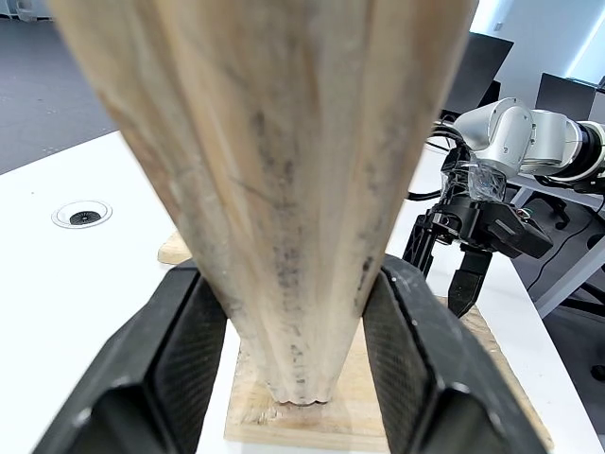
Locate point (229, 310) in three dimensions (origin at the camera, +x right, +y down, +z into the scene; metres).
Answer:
(-0.020, 0.018, 0.077)

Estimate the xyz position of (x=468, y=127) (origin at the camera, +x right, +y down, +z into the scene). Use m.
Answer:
(0.172, -0.119, 0.297)

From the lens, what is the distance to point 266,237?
61mm

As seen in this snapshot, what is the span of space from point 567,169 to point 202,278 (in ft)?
1.290

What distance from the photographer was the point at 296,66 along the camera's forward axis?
64mm

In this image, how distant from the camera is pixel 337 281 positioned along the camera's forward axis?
71 millimetres

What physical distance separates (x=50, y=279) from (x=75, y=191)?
137 millimetres

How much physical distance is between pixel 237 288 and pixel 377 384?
1.66 inches

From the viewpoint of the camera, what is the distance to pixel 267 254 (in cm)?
6.3

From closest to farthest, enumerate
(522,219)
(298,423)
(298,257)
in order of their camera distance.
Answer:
(298,257) → (298,423) → (522,219)

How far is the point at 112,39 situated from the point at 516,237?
25.1 centimetres

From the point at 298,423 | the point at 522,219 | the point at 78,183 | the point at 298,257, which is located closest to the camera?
the point at 298,257

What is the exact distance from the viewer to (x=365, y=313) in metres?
0.063

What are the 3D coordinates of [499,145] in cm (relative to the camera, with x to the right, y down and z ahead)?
(19.1, -9.4, 27.8)

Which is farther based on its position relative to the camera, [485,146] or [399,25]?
[485,146]

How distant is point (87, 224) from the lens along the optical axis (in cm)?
30.4

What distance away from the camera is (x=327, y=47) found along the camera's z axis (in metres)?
0.065

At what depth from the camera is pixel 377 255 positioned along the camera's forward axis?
0.063 meters

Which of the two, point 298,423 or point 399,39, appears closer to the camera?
point 399,39

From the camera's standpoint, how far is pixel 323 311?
78 mm

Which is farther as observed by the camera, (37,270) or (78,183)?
(78,183)

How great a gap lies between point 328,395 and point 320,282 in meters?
0.100
